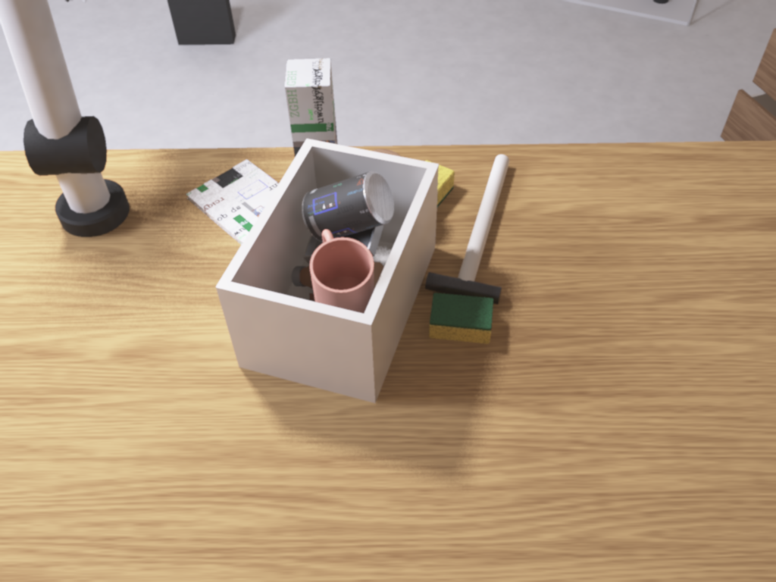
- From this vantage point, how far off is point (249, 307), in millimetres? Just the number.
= 935
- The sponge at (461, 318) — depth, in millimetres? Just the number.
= 1057
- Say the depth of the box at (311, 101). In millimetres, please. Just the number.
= 1166
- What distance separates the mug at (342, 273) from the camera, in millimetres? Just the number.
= 1019
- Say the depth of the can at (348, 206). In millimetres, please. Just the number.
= 1010
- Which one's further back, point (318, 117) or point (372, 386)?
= point (318, 117)
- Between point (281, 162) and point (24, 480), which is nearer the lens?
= point (24, 480)
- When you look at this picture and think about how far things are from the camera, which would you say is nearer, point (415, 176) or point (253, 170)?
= point (415, 176)
